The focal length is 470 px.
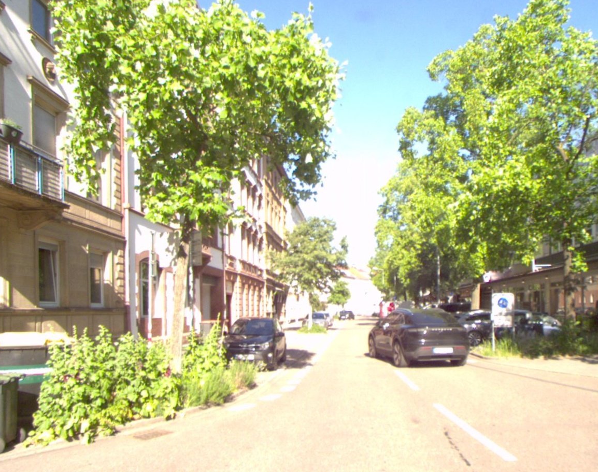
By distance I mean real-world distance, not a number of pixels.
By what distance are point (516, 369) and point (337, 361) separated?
575 centimetres

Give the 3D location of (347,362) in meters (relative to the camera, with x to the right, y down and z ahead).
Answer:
(1.67, 4.23, 15.21)

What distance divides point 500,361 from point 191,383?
10.2 m

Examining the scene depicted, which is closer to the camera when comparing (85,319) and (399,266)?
(85,319)

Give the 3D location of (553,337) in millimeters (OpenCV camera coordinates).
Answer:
(8228, 3216, 14243)

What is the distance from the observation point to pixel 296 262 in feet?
104

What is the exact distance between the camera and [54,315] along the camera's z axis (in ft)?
40.8

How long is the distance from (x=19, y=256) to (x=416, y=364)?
386 inches

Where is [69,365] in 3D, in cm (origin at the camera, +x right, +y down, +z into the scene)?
(-316, 181, 665)

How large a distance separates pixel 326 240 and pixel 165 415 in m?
25.3

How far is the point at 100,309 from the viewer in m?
15.3

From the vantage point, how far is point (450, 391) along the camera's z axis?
363 inches

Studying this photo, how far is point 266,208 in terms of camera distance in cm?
4180

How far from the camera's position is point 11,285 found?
11338mm

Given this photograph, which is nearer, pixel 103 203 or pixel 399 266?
pixel 103 203

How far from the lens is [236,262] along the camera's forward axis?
31.1 metres

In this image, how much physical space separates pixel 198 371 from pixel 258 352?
13.2 ft

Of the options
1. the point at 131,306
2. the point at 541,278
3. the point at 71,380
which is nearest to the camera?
the point at 71,380

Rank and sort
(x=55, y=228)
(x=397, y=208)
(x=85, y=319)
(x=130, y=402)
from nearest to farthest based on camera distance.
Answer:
(x=130, y=402)
(x=55, y=228)
(x=85, y=319)
(x=397, y=208)

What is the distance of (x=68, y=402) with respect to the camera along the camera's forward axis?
20.1ft

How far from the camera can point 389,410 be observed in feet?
25.1

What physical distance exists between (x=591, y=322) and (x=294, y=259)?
712 inches
